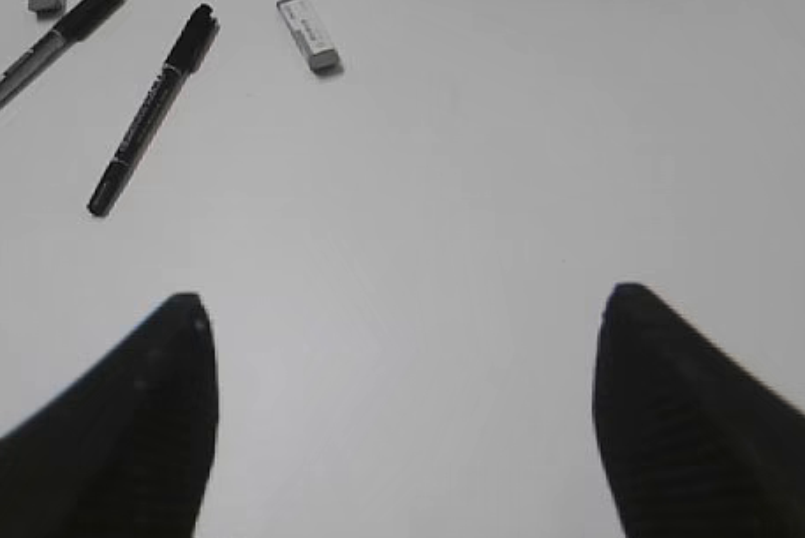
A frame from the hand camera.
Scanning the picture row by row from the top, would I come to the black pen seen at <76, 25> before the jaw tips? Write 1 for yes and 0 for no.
1
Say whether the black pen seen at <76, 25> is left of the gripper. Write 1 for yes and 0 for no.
1
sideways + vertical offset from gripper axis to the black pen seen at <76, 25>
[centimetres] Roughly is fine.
left by 17 cm, down by 5 cm
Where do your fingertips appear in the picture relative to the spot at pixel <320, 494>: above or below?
above
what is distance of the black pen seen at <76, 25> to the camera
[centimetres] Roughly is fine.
47 cm
